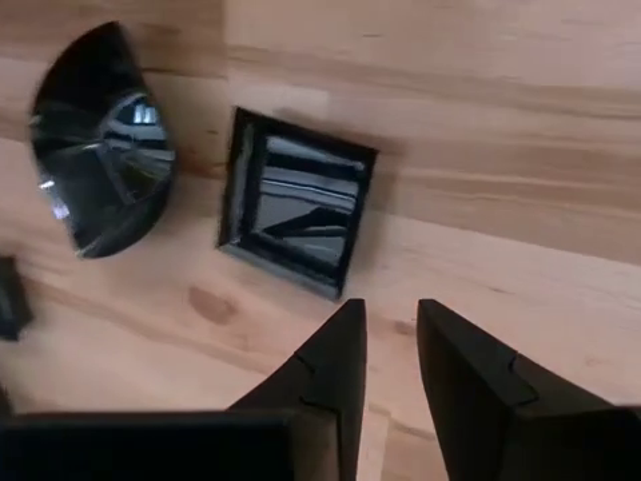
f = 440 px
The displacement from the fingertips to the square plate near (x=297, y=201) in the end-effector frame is 1.3 inches to the left, 0.4 inches up and 2.9 inches forward.
